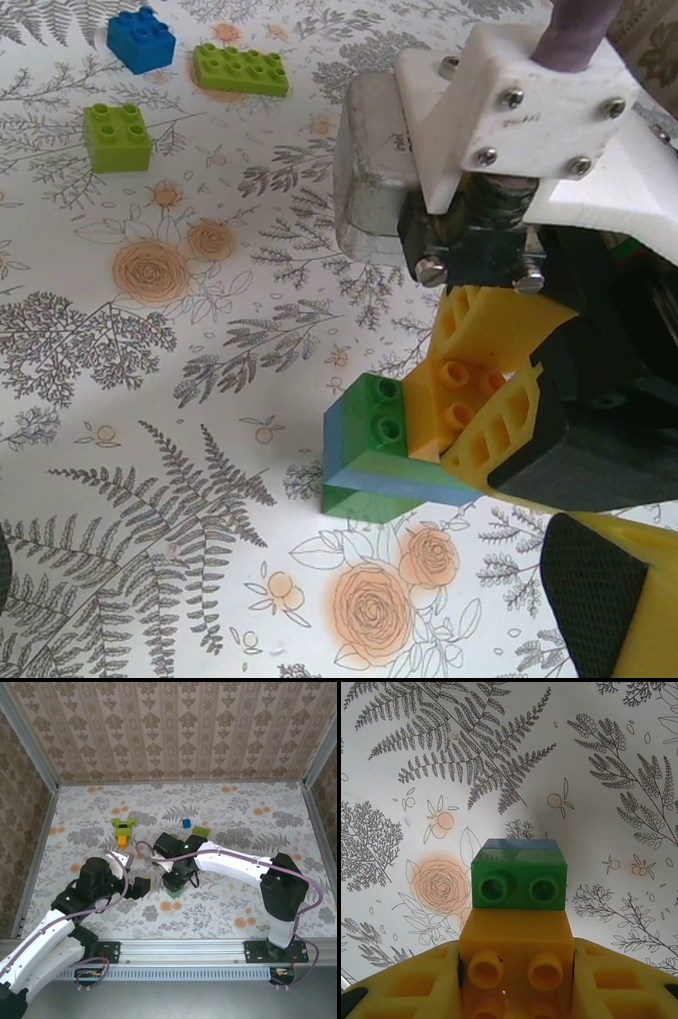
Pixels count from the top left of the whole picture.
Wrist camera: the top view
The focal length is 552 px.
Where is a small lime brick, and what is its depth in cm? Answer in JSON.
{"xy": [118, 137], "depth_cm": 30.2}
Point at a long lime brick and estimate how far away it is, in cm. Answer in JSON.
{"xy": [241, 68], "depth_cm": 37.4}
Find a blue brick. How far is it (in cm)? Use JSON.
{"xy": [140, 37], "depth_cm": 34.3}
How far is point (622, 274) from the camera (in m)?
0.127
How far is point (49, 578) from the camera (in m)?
0.210
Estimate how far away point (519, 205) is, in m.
0.092
